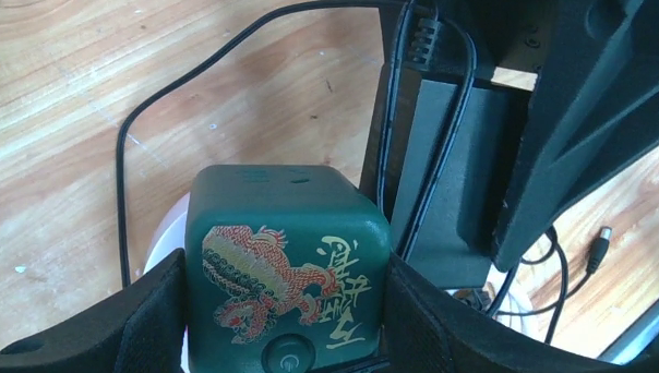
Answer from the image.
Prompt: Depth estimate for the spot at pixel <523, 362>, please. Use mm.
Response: 64

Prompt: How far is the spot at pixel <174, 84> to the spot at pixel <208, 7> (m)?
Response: 0.041

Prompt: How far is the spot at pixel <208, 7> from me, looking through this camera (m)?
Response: 0.221

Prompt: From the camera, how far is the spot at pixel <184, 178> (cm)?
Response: 21.5

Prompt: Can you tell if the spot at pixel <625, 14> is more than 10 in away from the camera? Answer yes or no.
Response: no

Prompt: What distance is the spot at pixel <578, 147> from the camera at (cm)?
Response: 14.8

